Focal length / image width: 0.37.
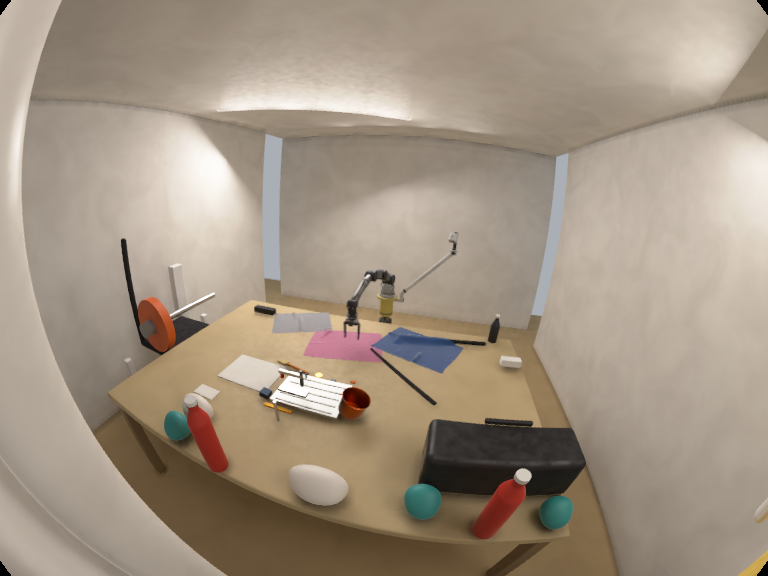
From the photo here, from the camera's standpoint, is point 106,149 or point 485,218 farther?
point 485,218

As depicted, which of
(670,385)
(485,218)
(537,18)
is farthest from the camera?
(485,218)

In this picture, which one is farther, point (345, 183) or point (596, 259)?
point (345, 183)

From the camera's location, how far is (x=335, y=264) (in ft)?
13.813

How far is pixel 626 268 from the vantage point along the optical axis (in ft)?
5.153

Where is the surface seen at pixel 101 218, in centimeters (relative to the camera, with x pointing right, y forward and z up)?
(-217.3, 136.0, 53.5)

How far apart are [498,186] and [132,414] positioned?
13.825ft

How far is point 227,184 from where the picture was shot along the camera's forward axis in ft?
9.235

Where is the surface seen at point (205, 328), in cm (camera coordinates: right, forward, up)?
(-135.9, 185.3, -30.8)

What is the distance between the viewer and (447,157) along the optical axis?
342.0cm

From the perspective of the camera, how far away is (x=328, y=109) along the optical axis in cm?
235.6

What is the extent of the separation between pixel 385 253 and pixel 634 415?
11.442ft

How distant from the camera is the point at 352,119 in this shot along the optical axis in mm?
2738

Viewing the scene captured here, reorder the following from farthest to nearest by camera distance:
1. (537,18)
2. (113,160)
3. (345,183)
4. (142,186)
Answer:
(345,183) → (142,186) → (113,160) → (537,18)

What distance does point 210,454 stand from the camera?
76.7cm

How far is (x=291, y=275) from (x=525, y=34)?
4.317 m

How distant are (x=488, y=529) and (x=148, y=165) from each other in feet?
10.419

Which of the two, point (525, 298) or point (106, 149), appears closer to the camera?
point (106, 149)

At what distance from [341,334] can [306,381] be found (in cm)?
62.2

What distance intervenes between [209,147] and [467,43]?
2680 mm

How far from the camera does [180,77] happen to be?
1160 millimetres

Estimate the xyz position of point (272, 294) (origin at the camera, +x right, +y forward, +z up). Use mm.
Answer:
(-1890, 4561, -110)

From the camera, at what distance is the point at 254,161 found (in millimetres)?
3202
